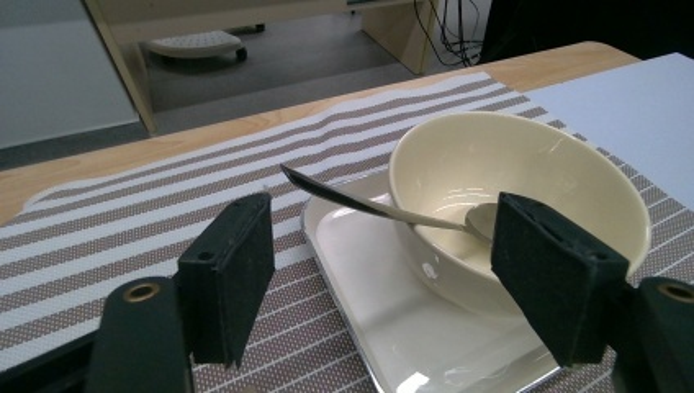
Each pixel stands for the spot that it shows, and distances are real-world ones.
Prompt: Pixel (138, 257) and pixel (261, 81): distance?
Response: Roughly 140.3 cm.

Prompt: Tell me the distance from the camera to pixel (413, 307).
Response: Depth: 19.5 cm.

Prompt: Distance of pixel (590, 218) from the lens?
Response: Estimated at 18.7 cm.

Prompt: Pixel (138, 257) is how far from the camera?
Response: Around 21.4 cm.

Prompt: What's the depth of pixel (172, 23) in this frame?
Response: Pixel (172, 23) sits about 108.4 cm away.

